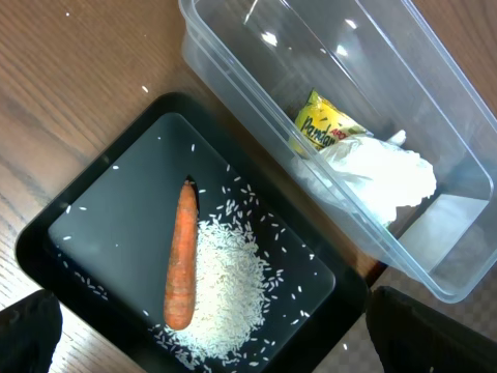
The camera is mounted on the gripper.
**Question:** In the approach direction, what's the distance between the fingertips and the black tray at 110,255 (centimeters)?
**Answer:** 17.1 centimeters more.

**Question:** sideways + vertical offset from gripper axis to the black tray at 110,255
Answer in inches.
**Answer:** It's 3.5 inches left and 4.5 inches down in the gripper's frame.

